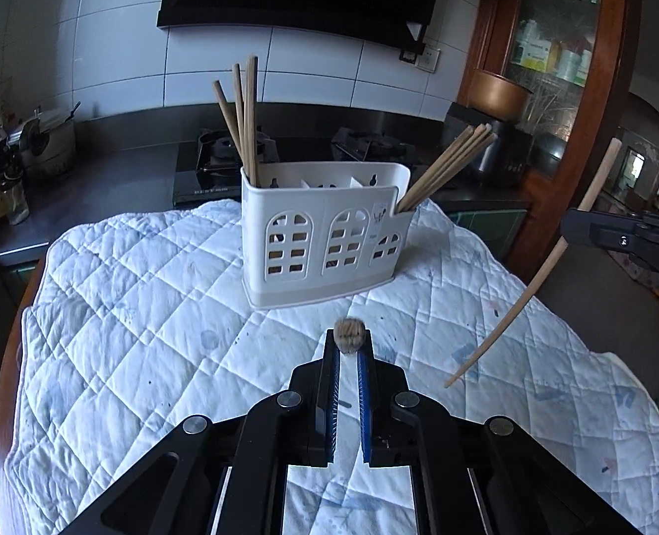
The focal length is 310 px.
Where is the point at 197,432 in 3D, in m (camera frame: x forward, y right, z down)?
(0.066, -0.035, 0.043)

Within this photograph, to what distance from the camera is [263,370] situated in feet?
0.893

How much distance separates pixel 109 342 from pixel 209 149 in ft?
1.807

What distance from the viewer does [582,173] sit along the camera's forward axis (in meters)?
0.739

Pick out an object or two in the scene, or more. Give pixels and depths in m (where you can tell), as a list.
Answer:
- white utensil holder [327,234]: 0.300 m
- quilted cloth [148,318]: 0.292 m
- wooden chopstick [349,335]

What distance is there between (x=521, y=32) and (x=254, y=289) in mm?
1406

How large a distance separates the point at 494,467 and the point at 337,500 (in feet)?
0.618

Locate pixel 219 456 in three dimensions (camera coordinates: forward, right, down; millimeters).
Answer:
(66, -30, 50)

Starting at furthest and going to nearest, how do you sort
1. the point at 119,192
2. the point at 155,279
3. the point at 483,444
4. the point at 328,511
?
the point at 119,192 → the point at 155,279 → the point at 328,511 → the point at 483,444

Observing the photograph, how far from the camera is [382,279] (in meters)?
0.396

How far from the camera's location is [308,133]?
1.003 meters

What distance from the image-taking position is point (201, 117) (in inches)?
32.43

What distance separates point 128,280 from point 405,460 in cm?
38.3

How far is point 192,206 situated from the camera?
542 mm

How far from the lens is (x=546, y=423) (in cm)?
24.0

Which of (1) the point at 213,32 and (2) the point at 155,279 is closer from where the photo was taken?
(2) the point at 155,279

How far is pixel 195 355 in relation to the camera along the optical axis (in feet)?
0.886

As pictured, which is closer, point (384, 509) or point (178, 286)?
point (384, 509)
